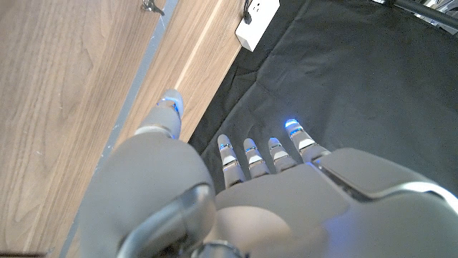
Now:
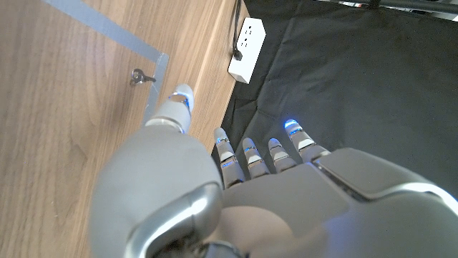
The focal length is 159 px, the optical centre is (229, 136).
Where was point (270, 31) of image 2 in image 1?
[284, 4]
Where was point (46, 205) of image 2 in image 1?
[54, 95]
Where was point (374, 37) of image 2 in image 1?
[380, 35]
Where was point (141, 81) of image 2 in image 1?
[150, 8]
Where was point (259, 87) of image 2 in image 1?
[262, 60]
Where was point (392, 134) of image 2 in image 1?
[368, 129]
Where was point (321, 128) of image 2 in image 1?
[309, 111]
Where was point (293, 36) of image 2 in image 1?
[306, 15]
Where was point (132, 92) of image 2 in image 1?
[140, 18]
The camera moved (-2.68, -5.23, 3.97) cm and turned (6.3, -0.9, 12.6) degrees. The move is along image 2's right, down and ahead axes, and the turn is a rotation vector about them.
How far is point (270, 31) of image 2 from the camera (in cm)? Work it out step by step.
Match in image 1: (284, 4)
Lens distortion: small, but non-square pixels can throw off triangulation
Estimated depth ≈ 55.8 cm
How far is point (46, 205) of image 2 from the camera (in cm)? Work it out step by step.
Match in image 1: (54, 95)
Lens distortion: small, but non-square pixels can throw off triangulation
Estimated depth ≈ 20.2 cm
